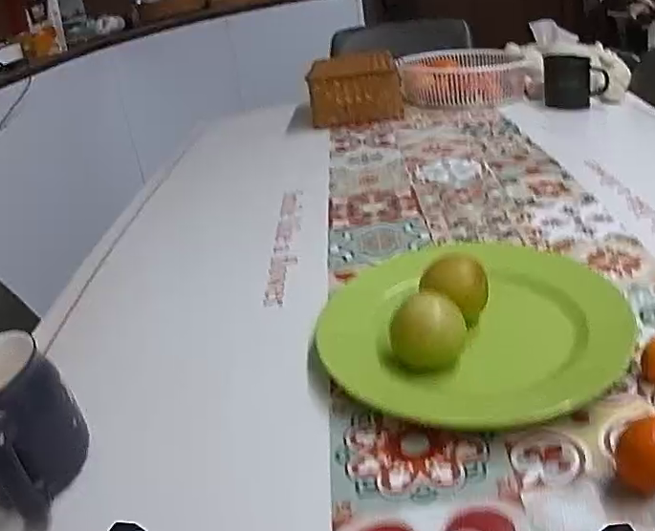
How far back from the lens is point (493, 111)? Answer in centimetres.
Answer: 98.2cm
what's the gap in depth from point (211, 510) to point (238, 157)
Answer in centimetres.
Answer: 64.1cm
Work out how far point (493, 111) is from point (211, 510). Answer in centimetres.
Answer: 87.0cm
